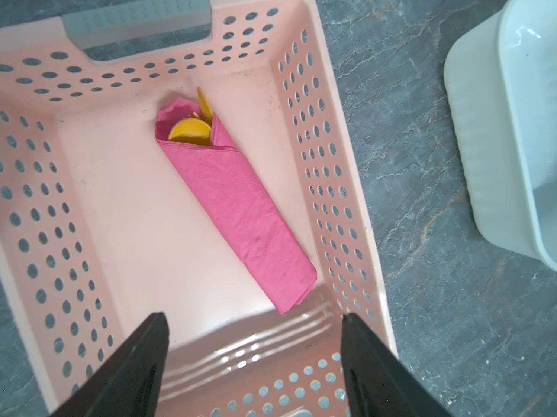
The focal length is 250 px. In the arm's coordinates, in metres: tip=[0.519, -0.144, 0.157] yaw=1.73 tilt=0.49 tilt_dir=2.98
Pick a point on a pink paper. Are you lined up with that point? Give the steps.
Pink paper: at (217, 173)
Going straight down, the gripper lands at: (225, 245)
Offset right in the picture ≈ -0.007 m
Offset up in the picture ≈ 0.062 m
Picture right, in the arm's axes = (cos(yaw), sin(yaw)) = (cos(1.73), sin(1.73)) = (-0.159, 0.987)
Picture up, in the arm's axes = (-sin(yaw), cos(yaw)) = (-0.987, -0.159)
Move = offset right * picture right + offset up * picture up = -0.007 * (-0.159, 0.987) + 0.062 * (-0.987, -0.159) = (-0.060, -0.017) m
Target = tip + move = (0.519, -0.144) + (-0.060, -0.017) = (0.459, -0.161) m
Length of the move = sqrt((-0.060)^2 + (-0.017)^2) = 0.062 m
Lined up (within 0.02 m)? 0.062 >= 0.02, so no
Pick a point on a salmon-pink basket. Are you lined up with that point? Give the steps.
Salmon-pink basket: at (108, 246)
Going straight down, the gripper lands at: (225, 245)
Offset right in the picture ≈ -0.099 m
Offset up in the picture ≈ 0.005 m
Picture right, in the arm's axes = (cos(yaw), sin(yaw)) = (cos(1.73), sin(1.73)) = (-0.159, 0.987)
Picture up, in the arm's axes = (-sin(yaw), cos(yaw)) = (-0.987, -0.159)
Move = offset right * picture right + offset up * picture up = -0.099 * (-0.159, 0.987) + 0.005 * (-0.987, -0.159) = (0.011, -0.099) m
Target = tip + move = (0.519, -0.144) + (0.011, -0.099) = (0.530, -0.243) m
Length of the move = sqrt(0.011^2 + (-0.099)^2) = 0.100 m
Lined up (within 0.02 m)? 0.100 >= 0.02, so no
